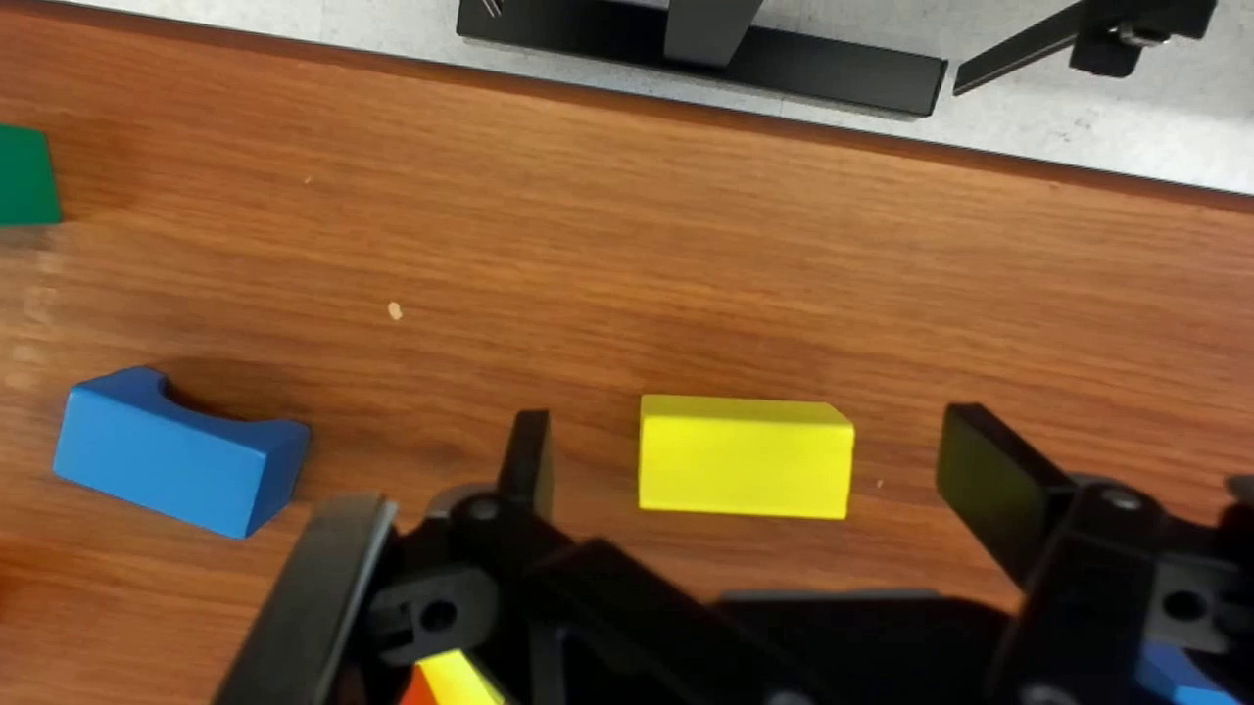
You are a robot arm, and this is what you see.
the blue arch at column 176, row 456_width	34 millimetres.
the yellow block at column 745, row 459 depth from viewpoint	170 millimetres.
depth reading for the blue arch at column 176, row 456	217 millimetres.
